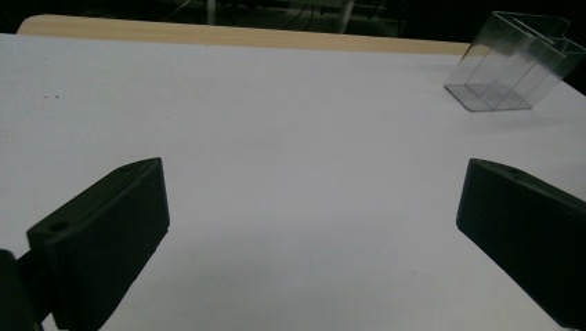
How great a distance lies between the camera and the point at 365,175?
0.265 m

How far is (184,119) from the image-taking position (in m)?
0.264

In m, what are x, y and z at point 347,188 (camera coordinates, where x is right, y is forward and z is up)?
(0.047, 0.250, -0.019)

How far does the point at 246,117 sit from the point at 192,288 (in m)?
0.162

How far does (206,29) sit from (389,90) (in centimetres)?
25.8

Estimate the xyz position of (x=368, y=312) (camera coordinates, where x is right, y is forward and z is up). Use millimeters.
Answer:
(48, 185, -92)

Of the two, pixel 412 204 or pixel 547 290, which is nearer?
pixel 547 290

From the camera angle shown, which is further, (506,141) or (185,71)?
(506,141)

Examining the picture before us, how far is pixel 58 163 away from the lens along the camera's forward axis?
20.4cm

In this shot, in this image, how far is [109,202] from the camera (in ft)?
0.209

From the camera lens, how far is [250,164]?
245mm

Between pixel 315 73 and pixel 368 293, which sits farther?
pixel 315 73

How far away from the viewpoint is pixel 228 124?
0.272 meters

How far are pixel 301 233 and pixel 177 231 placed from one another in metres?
0.083

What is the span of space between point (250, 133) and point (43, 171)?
152 millimetres

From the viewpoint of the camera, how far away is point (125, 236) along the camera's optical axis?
0.068 metres

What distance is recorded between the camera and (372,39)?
0.523 m

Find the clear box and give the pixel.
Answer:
(516, 65)
